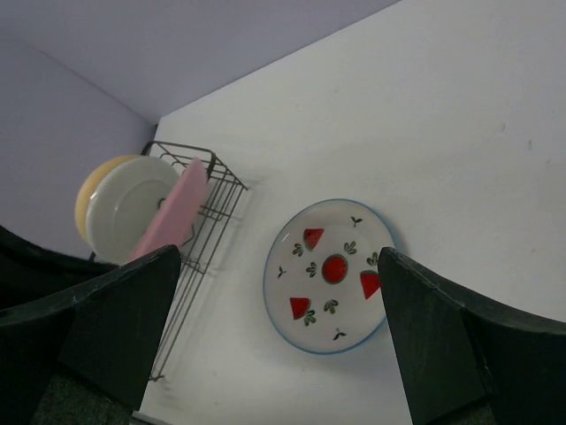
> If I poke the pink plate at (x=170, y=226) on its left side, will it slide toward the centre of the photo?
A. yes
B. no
A
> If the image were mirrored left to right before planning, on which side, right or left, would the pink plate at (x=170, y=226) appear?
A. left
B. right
B
